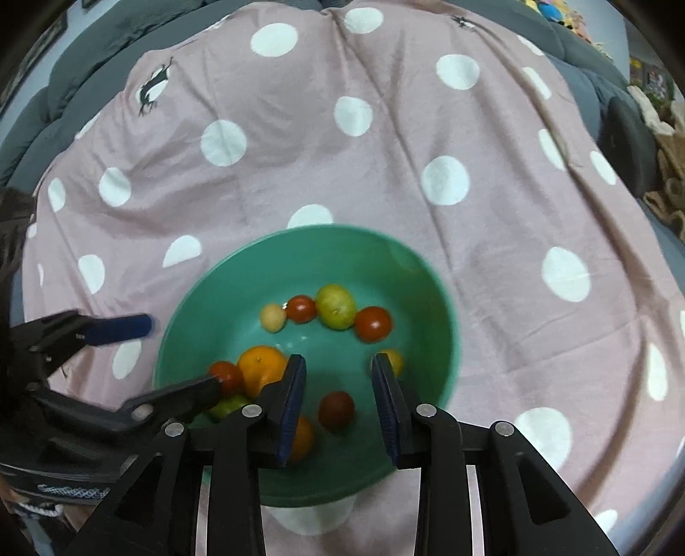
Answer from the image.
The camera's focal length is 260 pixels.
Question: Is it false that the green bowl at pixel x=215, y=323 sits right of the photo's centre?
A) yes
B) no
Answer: A

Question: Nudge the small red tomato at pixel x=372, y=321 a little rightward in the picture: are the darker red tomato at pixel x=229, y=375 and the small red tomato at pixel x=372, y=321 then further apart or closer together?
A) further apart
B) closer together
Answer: A

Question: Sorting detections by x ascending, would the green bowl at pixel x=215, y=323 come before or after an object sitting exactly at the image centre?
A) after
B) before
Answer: B

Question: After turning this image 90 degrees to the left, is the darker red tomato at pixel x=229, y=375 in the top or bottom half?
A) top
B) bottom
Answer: B

